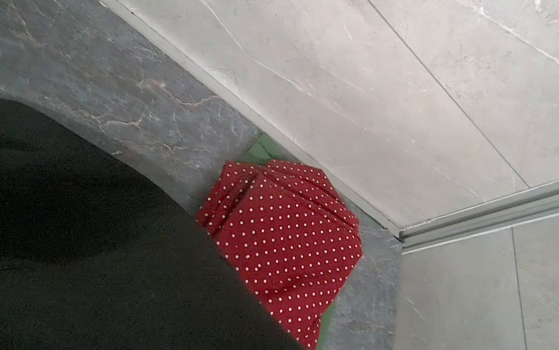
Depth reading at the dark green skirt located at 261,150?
51.0 centimeters
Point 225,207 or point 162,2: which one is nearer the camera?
point 225,207
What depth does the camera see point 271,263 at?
40.9 centimeters
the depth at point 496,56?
38.5 centimeters
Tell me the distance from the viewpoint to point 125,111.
42.5 centimeters
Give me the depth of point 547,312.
44.9 centimeters
